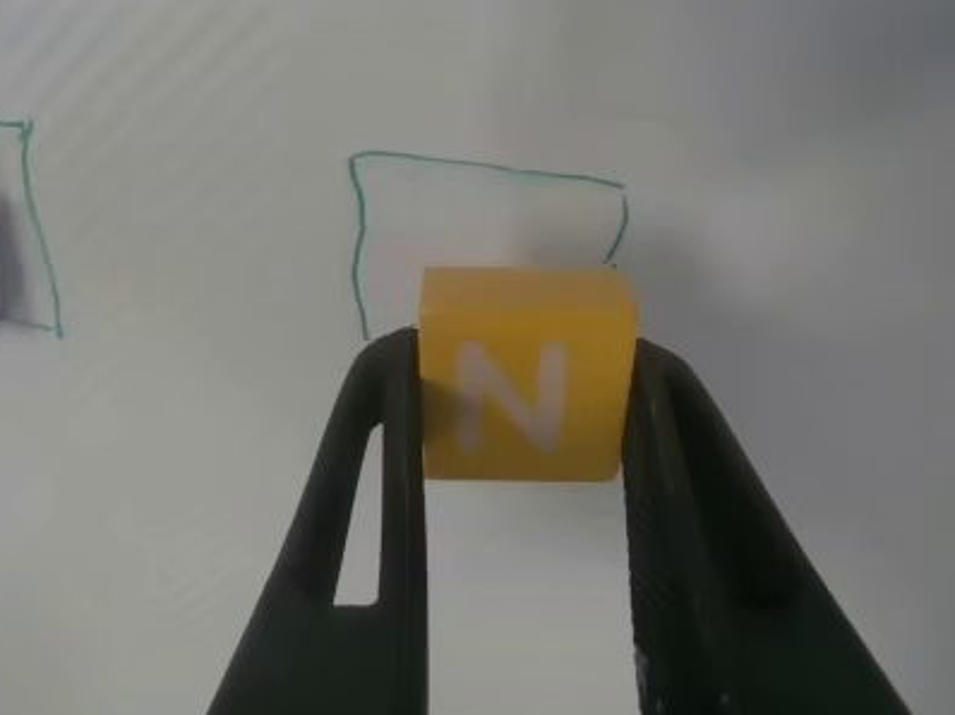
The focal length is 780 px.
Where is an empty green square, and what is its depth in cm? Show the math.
Location: (488, 185)
Edges: (358, 243), (615, 243)
Span in pixels = 615 − 358 = 257 px
Real span ≈ 4.8 cm
Distance = focal length × real span / span in pixels = 780 × 4.8 / 257 = 14.6 cm
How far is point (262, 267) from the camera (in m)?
0.151
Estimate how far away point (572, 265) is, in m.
0.147
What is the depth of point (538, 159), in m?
0.137
